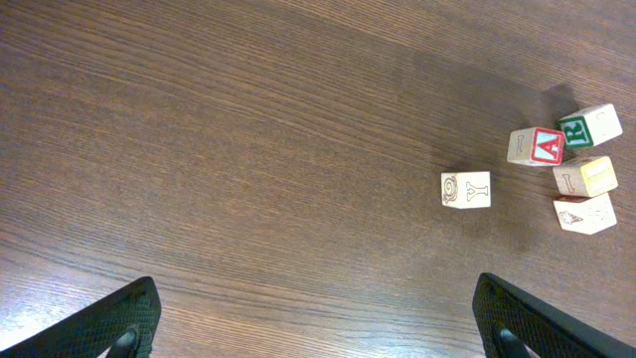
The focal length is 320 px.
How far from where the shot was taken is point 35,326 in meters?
0.264

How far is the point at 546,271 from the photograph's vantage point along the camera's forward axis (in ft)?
1.038

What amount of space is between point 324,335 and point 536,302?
248 millimetres

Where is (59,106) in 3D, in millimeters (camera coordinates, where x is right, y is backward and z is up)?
(-215, -263, 60)

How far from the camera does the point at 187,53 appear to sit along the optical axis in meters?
0.275

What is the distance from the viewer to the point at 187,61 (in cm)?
27.5

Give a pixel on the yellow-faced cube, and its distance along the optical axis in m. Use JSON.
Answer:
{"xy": [596, 176], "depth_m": 0.286}

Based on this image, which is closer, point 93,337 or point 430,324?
point 93,337

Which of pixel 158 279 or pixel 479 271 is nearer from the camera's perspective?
pixel 158 279

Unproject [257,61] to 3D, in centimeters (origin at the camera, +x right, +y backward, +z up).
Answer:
(-5.3, -28.1, 10.3)

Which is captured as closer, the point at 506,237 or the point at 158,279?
the point at 158,279

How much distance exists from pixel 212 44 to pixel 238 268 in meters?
0.195

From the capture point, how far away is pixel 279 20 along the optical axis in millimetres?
283

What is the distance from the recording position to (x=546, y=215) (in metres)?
0.315

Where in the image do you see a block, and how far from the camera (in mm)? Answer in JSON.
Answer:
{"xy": [546, 147], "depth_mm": 281}

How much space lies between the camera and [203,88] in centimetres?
27.7

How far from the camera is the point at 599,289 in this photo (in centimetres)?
32.3

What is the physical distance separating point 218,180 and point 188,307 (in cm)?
11.3

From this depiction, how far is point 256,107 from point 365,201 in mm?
127
